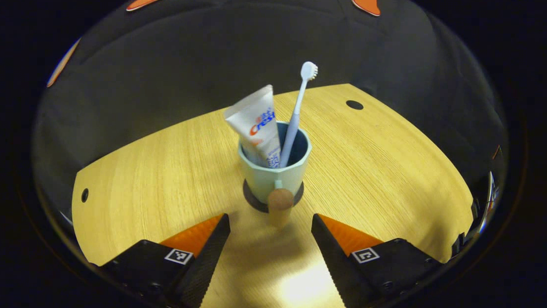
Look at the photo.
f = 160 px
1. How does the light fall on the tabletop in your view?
There is a bright glare on the tabletop near the bottom of the view, between the gripper fingers.
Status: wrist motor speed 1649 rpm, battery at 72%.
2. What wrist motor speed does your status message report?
The status message reports a wrist motor speed of 1649 rpm.
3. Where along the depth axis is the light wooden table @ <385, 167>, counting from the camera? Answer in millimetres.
Depth: 246 mm.
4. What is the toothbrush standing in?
A pale blue-green cup
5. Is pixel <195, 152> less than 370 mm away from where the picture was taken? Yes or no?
yes
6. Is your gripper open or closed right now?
Open
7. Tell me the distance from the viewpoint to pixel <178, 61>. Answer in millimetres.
Close to 214 mm.
